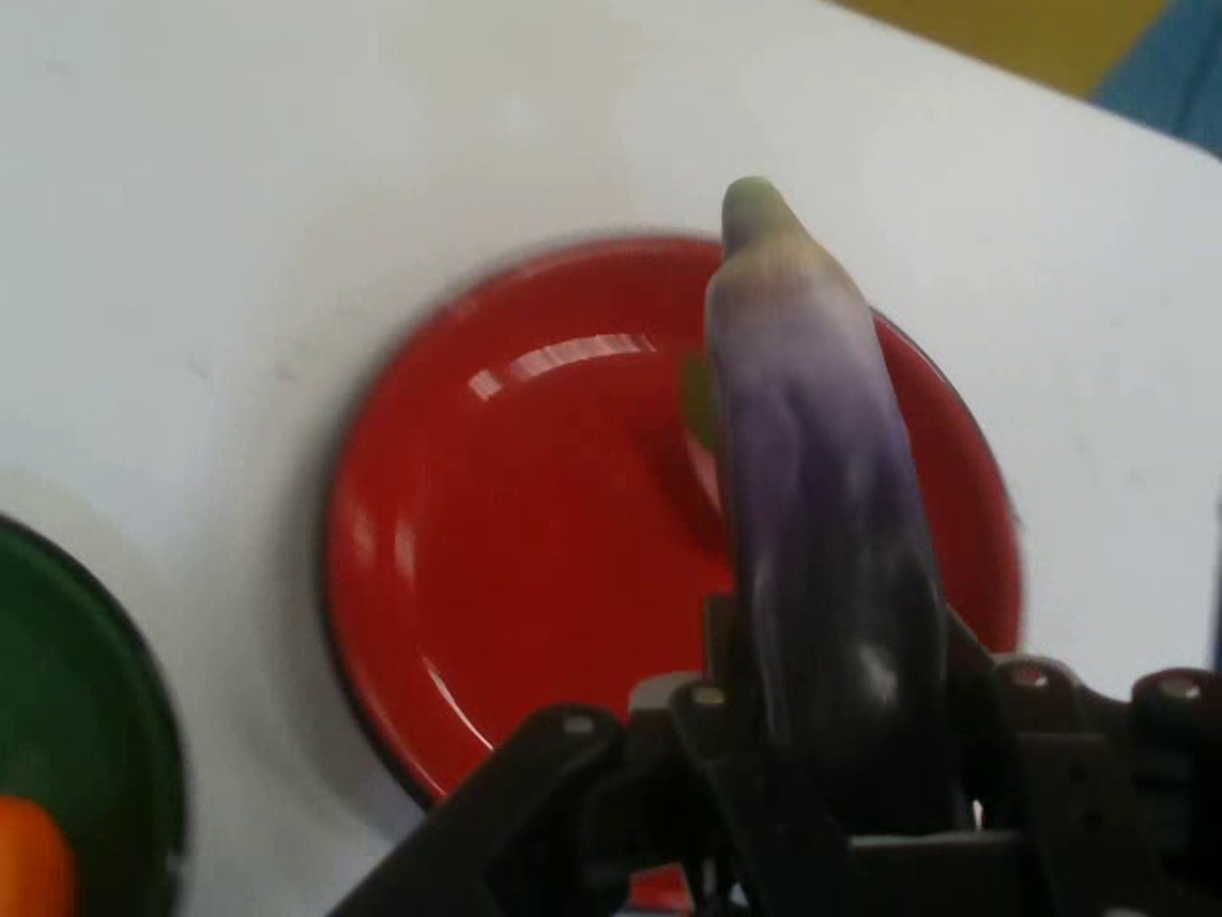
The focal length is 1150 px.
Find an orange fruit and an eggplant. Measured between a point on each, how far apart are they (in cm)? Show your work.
Orange fruit: pixel (31, 860), depth ≈ 30.9 cm
Eggplant: pixel (823, 518), depth ≈ 14.8 cm
Difference across the image ≈ 20.6 cm
Depth difference = 30.9 - 14.8 = 16.1 cm
Straight-line distance = sqrt(difference across the image^2 + depth difference^2) = sqrt(20.6^2 + 16.1^2) = 26.1 cm
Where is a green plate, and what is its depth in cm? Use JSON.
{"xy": [77, 747], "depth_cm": 34.5}
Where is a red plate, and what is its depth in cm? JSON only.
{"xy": [518, 572], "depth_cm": 40.4}
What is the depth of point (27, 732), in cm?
34.9
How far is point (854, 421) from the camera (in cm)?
15.2
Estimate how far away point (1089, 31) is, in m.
0.60
